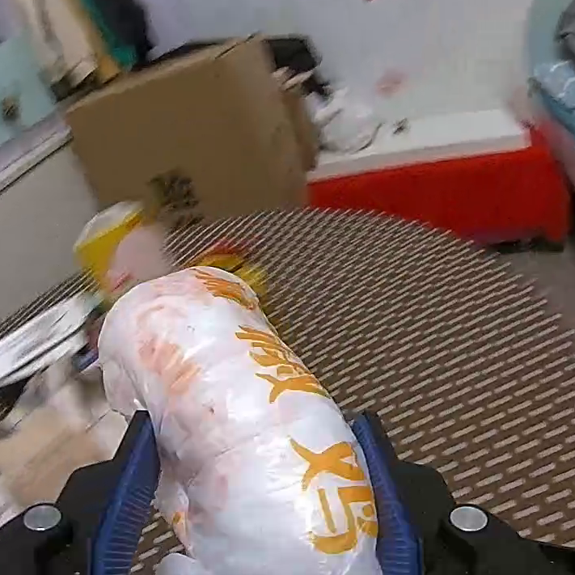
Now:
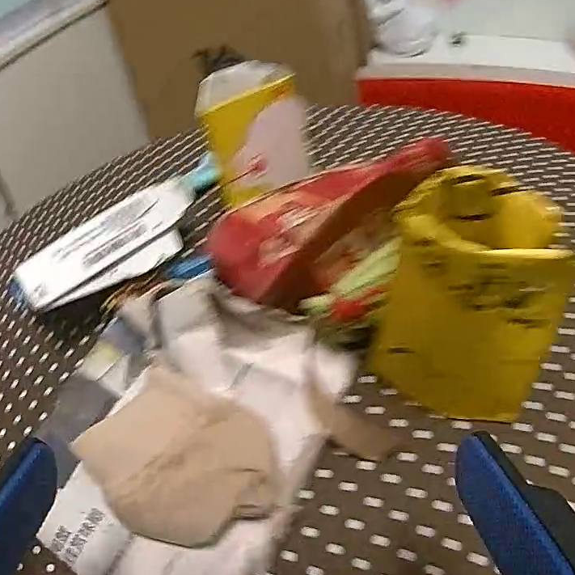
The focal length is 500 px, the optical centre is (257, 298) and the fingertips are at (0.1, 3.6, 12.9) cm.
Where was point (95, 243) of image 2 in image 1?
[22, 344]
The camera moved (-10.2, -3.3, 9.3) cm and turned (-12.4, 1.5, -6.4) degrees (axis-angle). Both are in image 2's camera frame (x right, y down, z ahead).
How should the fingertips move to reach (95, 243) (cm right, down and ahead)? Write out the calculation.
Match in image 1: (22, 344)
Lens distortion: too large to triangulate
Depth by eye ≈ 25.5 cm
Right of the camera ≈ -8.6 cm
Down from the camera ≈ -2.9 cm
From the fingertips = (right, down, depth) - fingertips = (-8.6, -2.9, 25.5) - (0.1, 3.6, 12.9) = (-8.7, -6.5, 12.6) cm
Between the fingers? no
